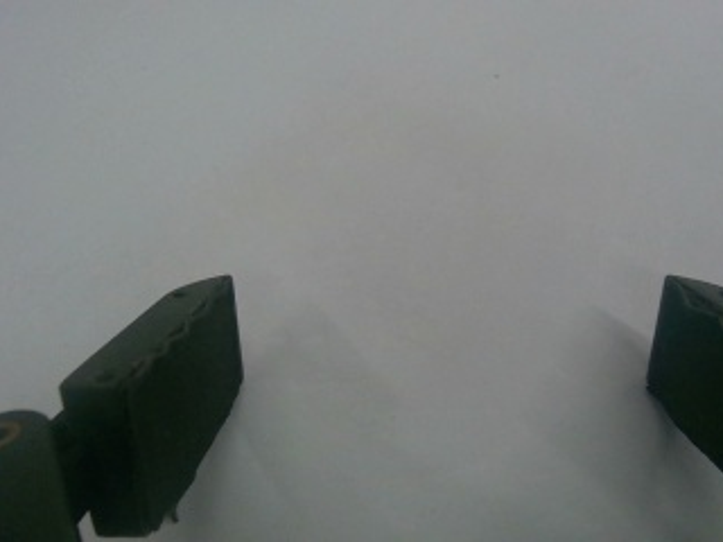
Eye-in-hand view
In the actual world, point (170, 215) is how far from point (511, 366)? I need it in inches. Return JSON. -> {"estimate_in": 4}
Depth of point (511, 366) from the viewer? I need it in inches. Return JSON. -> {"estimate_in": 4}
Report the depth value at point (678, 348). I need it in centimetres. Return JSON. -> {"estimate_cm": 8}
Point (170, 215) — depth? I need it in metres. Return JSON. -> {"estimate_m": 0.13}
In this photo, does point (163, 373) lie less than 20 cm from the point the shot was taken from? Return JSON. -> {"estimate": true}
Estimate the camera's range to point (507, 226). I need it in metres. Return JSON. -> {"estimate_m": 0.12}
